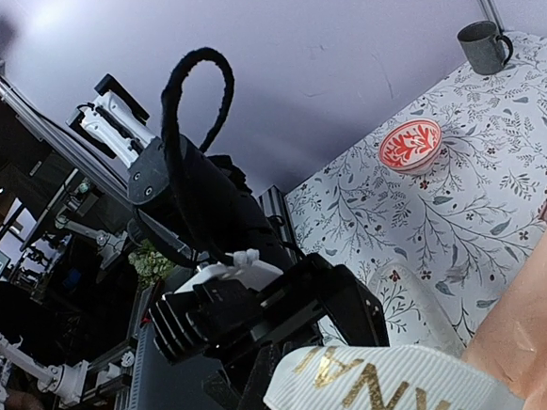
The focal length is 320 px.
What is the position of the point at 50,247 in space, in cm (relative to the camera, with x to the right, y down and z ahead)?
(-275.3, 54.7, 328.8)

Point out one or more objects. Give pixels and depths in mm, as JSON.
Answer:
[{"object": "red-and-white dish", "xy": [410, 144], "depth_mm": 525}]

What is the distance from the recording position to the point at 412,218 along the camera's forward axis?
1.503ft

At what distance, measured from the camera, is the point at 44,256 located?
3.318m

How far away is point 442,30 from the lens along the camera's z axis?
616mm

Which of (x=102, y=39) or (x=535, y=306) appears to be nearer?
(x=535, y=306)

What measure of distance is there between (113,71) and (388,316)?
0.700 m

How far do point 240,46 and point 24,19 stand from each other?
52.1cm

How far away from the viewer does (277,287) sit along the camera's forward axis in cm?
18.7

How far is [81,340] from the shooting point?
2719 millimetres

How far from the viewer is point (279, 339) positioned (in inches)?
7.18

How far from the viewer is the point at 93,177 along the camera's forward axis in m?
0.697

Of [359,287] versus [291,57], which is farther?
[291,57]

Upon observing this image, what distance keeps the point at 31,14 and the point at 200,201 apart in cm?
71.1

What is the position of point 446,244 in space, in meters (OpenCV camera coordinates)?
(0.234, 0.055, 0.389)

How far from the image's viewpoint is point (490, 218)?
1.188 feet

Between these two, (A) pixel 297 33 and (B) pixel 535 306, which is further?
(A) pixel 297 33

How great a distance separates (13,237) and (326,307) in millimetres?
4226
